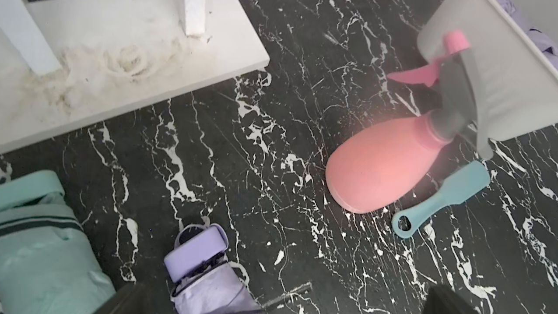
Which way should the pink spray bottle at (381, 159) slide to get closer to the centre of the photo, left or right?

left

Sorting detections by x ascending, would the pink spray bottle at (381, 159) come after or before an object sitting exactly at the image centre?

after

